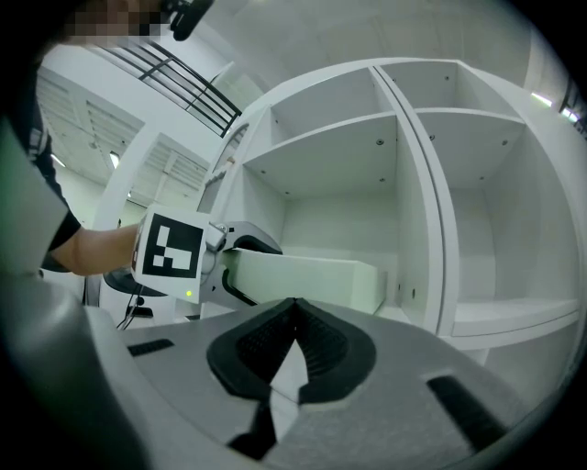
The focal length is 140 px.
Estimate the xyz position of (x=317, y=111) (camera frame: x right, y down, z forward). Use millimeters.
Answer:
(88, -461, 439)

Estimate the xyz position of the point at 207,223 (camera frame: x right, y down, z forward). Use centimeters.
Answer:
(-9.2, -0.7, 13.2)

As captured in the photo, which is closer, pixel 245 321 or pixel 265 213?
pixel 245 321

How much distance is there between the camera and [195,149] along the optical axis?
1.358 meters

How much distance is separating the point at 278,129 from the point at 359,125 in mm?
417

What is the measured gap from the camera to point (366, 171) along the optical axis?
0.312 metres

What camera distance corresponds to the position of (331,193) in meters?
0.442

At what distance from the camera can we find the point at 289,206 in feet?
1.777

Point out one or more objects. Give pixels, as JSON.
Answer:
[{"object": "slab", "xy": [312, 274]}]

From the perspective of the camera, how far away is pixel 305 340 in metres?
0.088

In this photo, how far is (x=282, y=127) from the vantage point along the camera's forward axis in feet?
1.723

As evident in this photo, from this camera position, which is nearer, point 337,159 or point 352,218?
point 337,159

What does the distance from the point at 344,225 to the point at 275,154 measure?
0.903ft

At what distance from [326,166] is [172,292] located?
14.69 inches

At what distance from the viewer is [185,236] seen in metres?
0.113

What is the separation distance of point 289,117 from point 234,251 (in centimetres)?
58.1

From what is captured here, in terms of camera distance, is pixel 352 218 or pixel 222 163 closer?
pixel 352 218

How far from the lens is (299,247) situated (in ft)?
1.524
